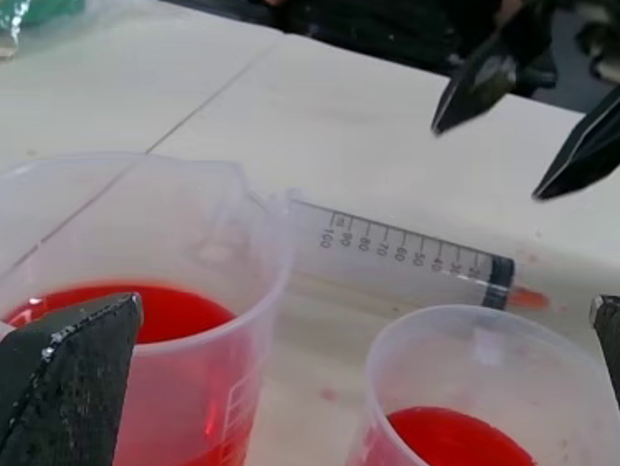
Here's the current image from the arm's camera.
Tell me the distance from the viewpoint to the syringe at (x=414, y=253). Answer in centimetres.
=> Around 32.8 cm
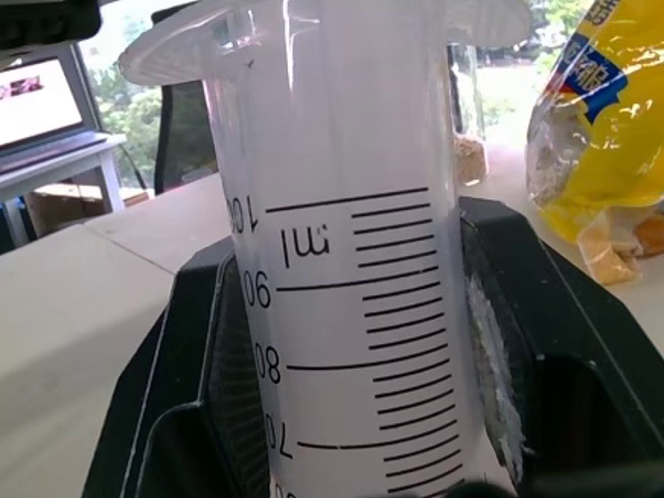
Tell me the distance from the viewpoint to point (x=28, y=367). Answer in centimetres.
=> Around 34.3 cm
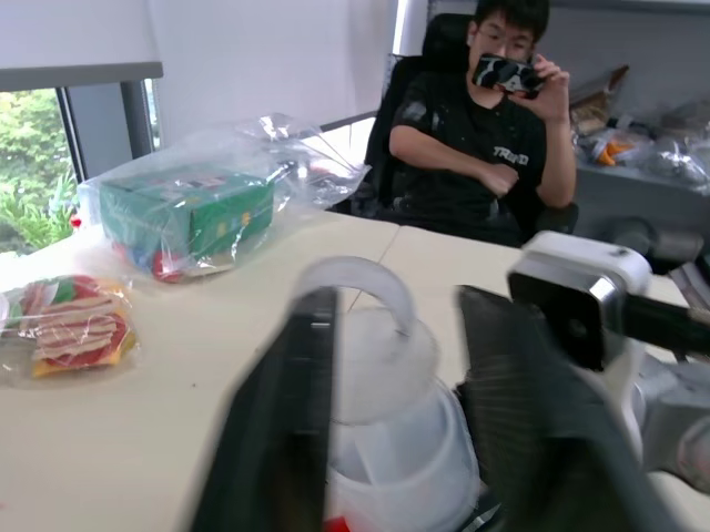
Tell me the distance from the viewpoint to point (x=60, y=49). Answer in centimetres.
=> Around 68.5 cm
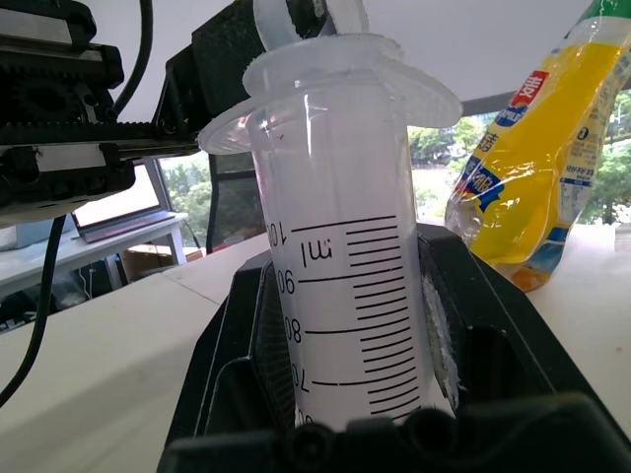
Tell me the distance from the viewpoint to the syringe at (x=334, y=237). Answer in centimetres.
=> Around 7.8 cm
